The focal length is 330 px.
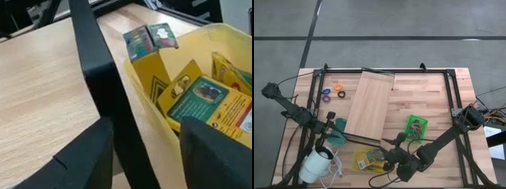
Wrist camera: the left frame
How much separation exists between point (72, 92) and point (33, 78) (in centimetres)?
11.5

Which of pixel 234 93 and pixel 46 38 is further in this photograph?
pixel 46 38

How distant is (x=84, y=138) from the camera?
0.087 meters

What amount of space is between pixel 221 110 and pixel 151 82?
0.069 meters

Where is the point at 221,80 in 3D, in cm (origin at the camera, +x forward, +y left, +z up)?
(35.1, -10.1, 1.5)

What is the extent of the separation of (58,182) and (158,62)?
0.827 ft

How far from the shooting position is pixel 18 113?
1.491ft

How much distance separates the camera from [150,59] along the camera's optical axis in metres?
0.303

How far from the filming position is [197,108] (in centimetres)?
31.1

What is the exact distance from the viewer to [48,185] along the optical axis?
63 millimetres

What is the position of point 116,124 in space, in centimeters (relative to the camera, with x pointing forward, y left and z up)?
(10.8, 0.3, -0.9)

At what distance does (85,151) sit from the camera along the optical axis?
78 millimetres

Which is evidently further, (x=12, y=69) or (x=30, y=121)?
(x=12, y=69)

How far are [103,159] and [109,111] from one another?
28 mm

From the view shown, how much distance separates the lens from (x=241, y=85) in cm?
32.7

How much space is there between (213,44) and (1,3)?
0.840 metres

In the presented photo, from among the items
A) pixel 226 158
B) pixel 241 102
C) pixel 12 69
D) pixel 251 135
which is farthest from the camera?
pixel 12 69

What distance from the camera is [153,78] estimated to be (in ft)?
1.027

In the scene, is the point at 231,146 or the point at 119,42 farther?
the point at 119,42

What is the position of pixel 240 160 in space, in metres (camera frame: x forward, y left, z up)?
(0.075, -0.025, -0.015)

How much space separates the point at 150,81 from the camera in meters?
0.313

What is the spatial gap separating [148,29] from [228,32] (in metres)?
0.094

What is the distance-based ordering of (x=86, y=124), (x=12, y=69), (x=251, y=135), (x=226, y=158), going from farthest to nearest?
(x=12, y=69) > (x=86, y=124) > (x=251, y=135) > (x=226, y=158)
